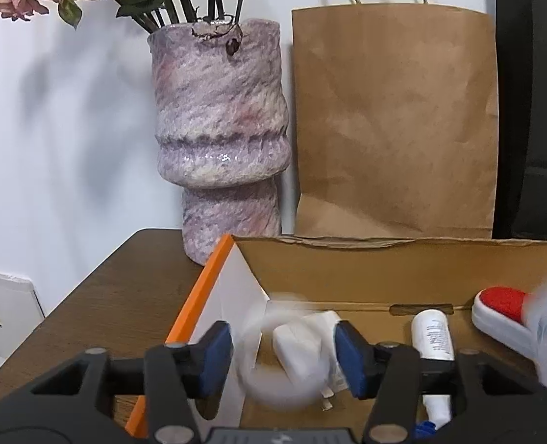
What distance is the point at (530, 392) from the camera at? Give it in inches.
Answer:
Roughly 2.4 in.
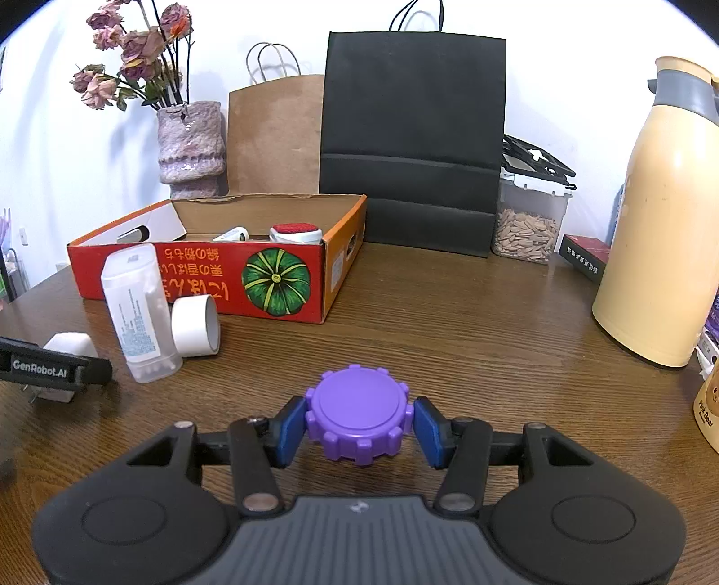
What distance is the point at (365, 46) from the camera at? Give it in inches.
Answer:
Roughly 13.6 in.
